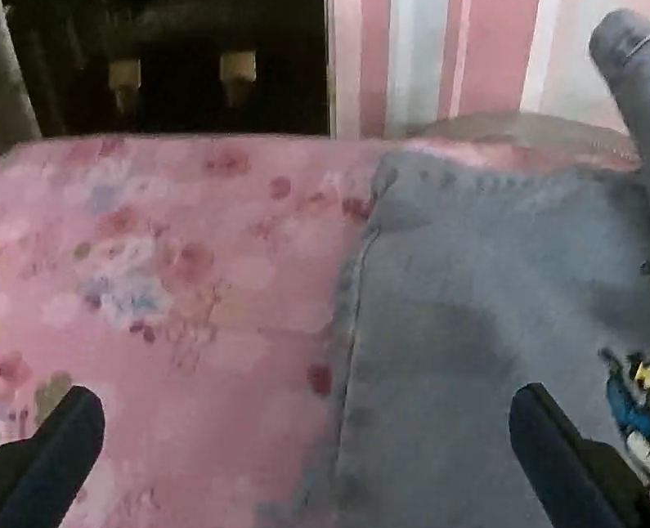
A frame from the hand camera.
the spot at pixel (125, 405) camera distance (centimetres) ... 21.2
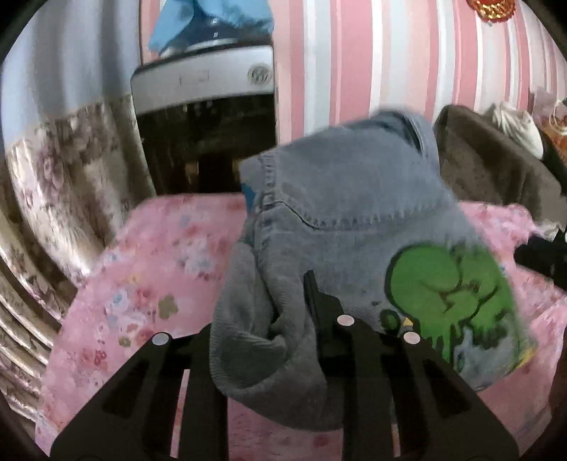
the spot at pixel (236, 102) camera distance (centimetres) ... 40.4
